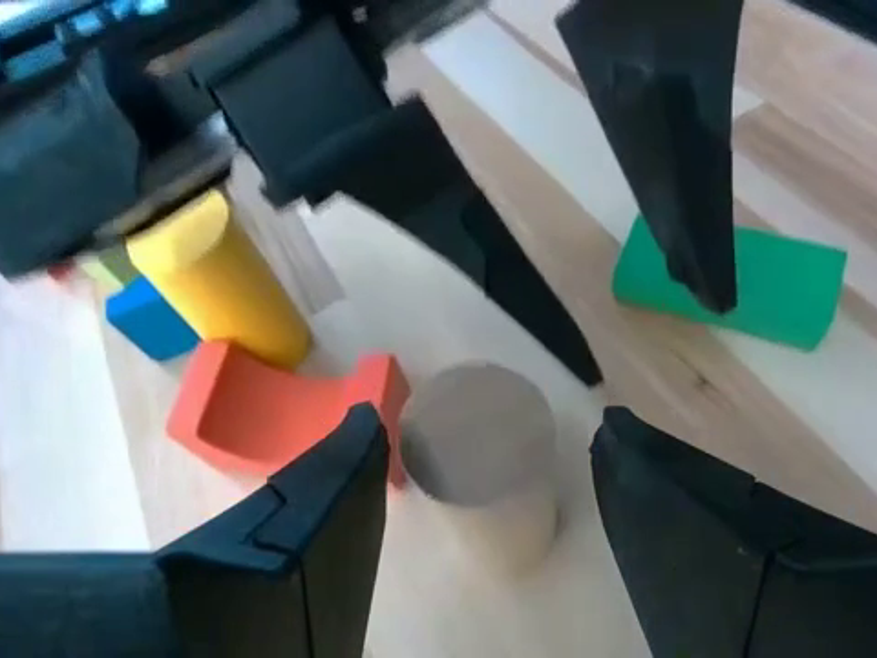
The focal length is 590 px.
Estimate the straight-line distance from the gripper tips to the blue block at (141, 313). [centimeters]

It measures 13.2 centimeters.

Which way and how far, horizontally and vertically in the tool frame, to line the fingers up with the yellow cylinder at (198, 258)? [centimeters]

The gripper should go 7.0 centimeters to the left and 2.3 centimeters up.

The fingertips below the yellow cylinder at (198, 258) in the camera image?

Yes.

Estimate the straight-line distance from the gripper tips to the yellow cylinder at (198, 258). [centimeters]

It measures 8.9 centimeters.

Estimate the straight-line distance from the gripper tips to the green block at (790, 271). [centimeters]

It measures 11.4 centimeters.

